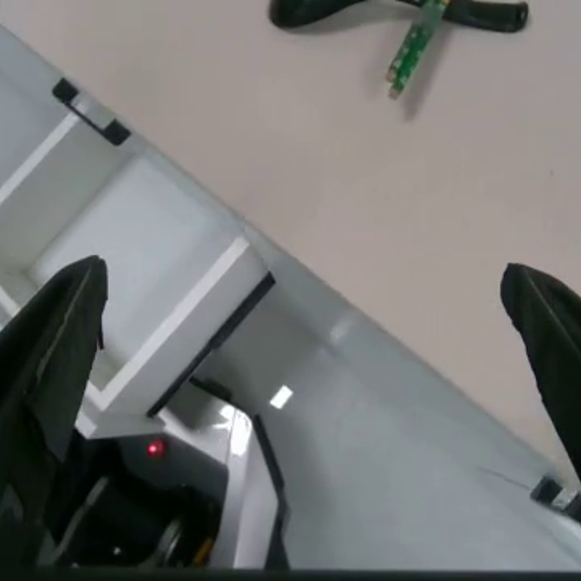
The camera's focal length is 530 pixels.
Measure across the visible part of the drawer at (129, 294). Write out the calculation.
Real span: about 35.6 cm
Opposite edges: (15, 173), (192, 361)
Span in the image = sqrt((192 - 15)^2 + (361 - 173)^2) = 258 px
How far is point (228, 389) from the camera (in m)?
1.142
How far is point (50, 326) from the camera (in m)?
0.097
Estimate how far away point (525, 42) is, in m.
0.385
